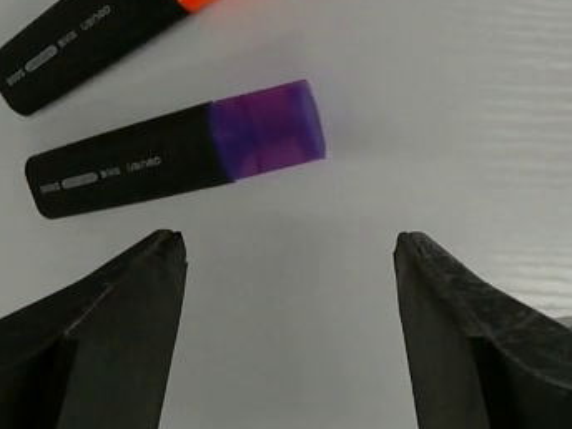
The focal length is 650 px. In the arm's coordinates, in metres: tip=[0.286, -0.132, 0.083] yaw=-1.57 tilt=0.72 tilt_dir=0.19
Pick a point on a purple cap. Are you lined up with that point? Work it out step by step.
Purple cap: at (263, 130)
Going straight down, the gripper lands at: (326, 183)
Gap right in the image: about -0.017 m
Gap up in the image: about 0.019 m
Image right, in the arm's axes = (cos(yaw), sin(yaw)) = (cos(-1.57), sin(-1.57)) = (0.001, -1.000)
Image up, in the arm's axes = (-sin(yaw), cos(yaw)) = (1.000, 0.001)
Move = gap right * image right + gap up * image up = -0.017 * (0.001, -1.000) + 0.019 * (1.000, 0.001) = (0.019, 0.017) m
New position = tip + move = (0.286, -0.132) + (0.019, 0.017) = (0.305, -0.115) m
Distance to move = sqrt(0.019^2 + 0.017^2) = 0.025 m
Lined up (within 0.02 m)? 0.025 >= 0.02, so no
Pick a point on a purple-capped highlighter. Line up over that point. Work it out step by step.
Purple-capped highlighter: at (223, 142)
Going straight down, the gripper lands at: (326, 183)
Gap right in the image: about -0.029 m
Gap up in the image: about 0.015 m
Image right, in the arm's axes = (cos(yaw), sin(yaw)) = (cos(-1.57), sin(-1.57)) = (0.001, -1.000)
Image up, in the arm's axes = (-sin(yaw), cos(yaw)) = (1.000, 0.001)
Move = gap right * image right + gap up * image up = -0.029 * (0.001, -1.000) + 0.015 * (1.000, 0.001) = (0.015, 0.029) m
New position = tip + move = (0.286, -0.132) + (0.015, 0.029) = (0.301, -0.103) m
Distance to move = sqrt(0.015^2 + 0.029^2) = 0.033 m
Lined up before moving (within 0.02 m)? 0.033 >= 0.02, so no
